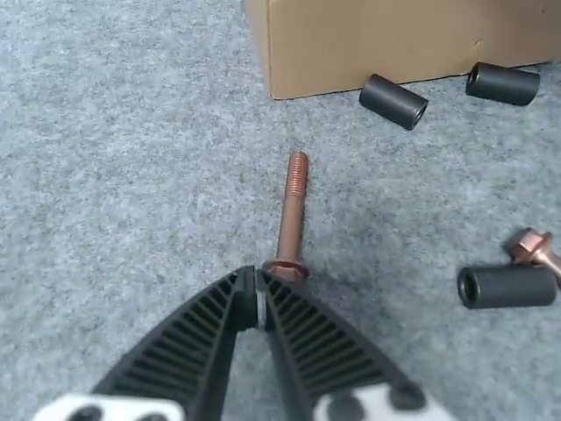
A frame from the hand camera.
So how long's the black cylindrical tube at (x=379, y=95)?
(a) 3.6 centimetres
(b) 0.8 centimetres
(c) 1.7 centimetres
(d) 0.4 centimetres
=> a
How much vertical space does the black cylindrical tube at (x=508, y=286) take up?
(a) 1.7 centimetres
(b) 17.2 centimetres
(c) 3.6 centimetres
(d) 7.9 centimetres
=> a
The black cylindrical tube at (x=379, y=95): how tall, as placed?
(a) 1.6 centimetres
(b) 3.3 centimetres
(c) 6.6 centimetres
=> a
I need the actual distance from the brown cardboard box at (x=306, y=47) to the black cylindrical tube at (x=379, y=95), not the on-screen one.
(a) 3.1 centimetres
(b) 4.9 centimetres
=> b
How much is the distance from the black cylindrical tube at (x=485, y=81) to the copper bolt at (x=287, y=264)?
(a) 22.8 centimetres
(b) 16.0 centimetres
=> b
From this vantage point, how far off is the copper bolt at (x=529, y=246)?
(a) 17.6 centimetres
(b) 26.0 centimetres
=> a
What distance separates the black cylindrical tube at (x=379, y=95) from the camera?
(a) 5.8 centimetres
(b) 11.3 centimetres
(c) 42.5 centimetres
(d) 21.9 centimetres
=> d
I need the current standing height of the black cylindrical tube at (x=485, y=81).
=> 1.6 centimetres
